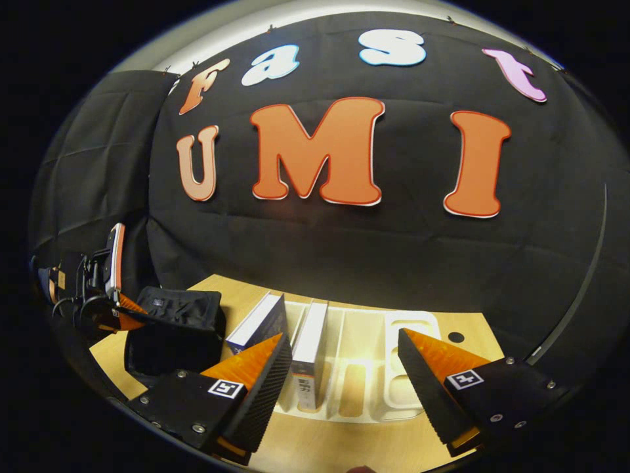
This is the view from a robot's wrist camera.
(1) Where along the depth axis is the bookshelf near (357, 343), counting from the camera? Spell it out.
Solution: three hundred ninety-two millimetres
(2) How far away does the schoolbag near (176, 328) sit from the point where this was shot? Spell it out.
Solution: three hundred eighty-seven millimetres
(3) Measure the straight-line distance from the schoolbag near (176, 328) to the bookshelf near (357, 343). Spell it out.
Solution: four hundred thirty-five millimetres
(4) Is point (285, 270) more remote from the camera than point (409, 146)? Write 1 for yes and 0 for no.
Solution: 1
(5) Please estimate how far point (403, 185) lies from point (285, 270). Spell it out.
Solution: four hundred sixty-eight millimetres
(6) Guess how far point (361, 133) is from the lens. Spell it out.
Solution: four hundred twenty-six millimetres
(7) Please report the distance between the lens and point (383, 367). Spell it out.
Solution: two hundred forty-five millimetres
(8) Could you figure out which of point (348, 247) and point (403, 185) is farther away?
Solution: point (348, 247)
